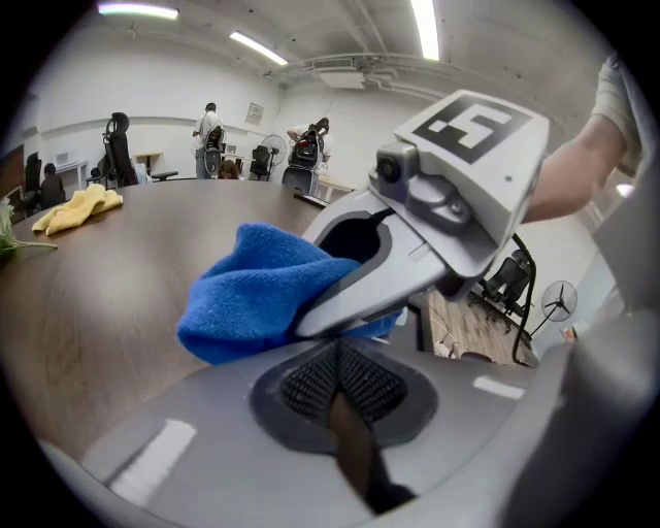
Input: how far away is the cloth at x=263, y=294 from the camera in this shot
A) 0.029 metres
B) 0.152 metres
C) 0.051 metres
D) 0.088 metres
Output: D
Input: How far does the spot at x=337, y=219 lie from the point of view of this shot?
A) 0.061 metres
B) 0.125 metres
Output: B
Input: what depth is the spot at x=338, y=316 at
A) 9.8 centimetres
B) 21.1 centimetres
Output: A
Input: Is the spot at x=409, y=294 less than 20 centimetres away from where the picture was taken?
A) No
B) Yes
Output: B
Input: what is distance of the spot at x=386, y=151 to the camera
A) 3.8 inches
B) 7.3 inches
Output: A
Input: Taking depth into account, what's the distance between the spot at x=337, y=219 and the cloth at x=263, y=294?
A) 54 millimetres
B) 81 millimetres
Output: B
